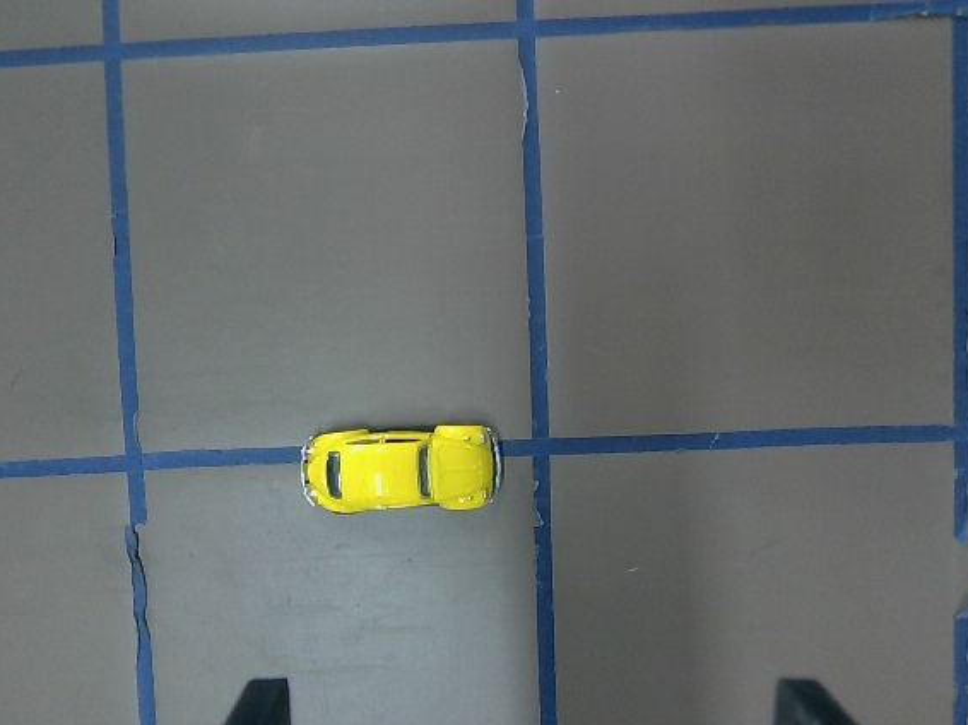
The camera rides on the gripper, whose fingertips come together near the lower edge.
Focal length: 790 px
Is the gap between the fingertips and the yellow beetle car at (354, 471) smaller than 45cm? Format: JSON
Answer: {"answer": true}
